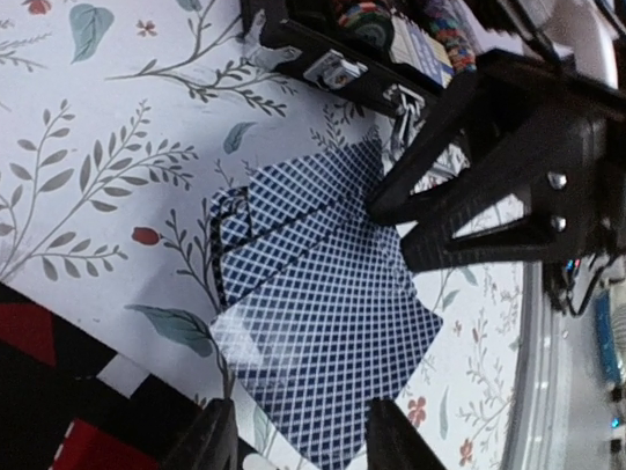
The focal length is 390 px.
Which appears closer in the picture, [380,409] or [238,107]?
[380,409]

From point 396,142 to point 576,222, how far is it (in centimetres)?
12.1

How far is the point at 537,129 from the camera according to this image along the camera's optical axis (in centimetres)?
11.7

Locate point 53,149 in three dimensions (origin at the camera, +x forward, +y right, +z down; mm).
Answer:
(107, -84, -27)

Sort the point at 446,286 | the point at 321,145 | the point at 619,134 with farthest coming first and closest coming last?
the point at 446,286, the point at 321,145, the point at 619,134

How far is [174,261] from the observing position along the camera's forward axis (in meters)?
0.127

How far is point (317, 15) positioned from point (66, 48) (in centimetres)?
11.0

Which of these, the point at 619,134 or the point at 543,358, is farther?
the point at 543,358

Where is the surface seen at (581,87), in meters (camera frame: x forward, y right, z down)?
(0.122, 0.105, -0.056)

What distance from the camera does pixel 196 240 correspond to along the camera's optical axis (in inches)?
5.32

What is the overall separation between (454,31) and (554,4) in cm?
24.2

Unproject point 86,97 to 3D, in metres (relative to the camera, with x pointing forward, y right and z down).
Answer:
(0.119, -0.081, -0.048)

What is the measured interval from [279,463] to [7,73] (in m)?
0.170

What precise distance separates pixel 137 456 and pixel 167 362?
3.2cm

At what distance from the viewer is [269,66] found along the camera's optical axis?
7.17 inches

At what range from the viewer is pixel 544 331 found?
0.354m

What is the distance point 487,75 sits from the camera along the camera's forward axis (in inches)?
5.98

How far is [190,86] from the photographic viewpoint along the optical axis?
0.151m

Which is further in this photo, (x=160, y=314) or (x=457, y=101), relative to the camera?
(x=457, y=101)

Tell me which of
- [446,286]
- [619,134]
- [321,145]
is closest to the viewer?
[619,134]

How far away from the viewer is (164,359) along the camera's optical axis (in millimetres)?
115

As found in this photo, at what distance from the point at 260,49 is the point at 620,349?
0.785m

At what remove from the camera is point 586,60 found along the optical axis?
4.65 inches
